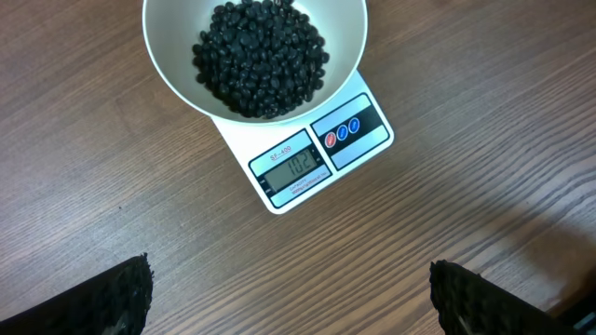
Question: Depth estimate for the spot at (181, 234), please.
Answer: 31.0 cm

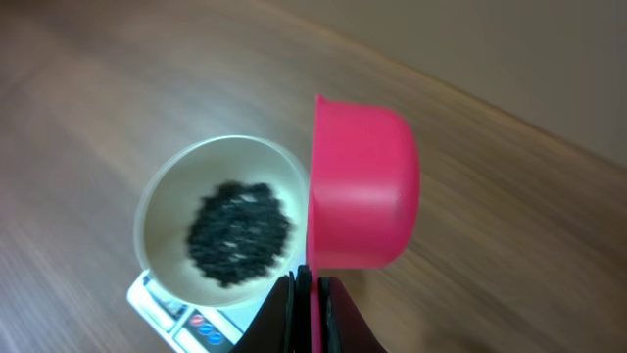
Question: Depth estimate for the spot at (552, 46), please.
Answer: 32.6 cm

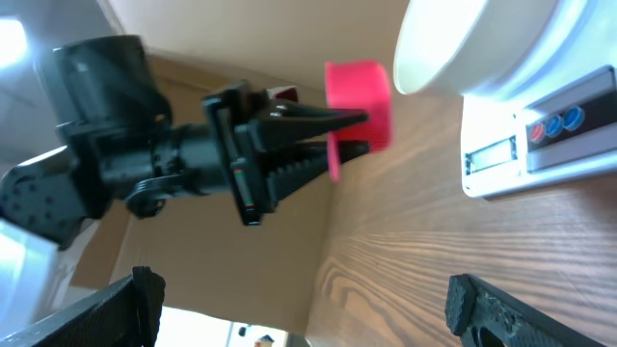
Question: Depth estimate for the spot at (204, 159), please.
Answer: 22.4 cm

